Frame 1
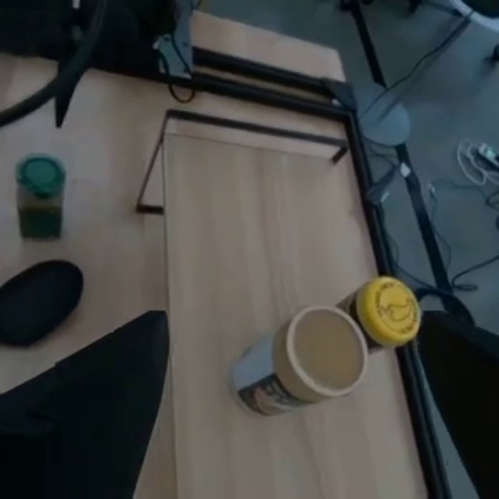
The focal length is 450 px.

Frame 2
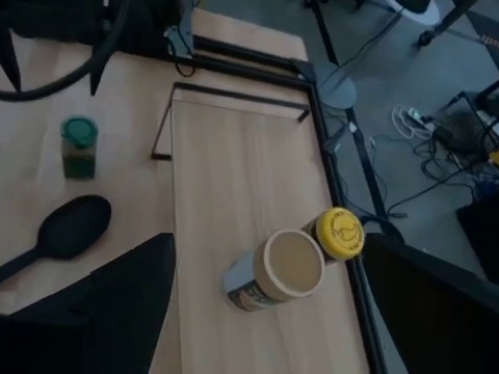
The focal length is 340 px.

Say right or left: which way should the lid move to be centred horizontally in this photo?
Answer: left
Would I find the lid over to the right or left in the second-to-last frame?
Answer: right
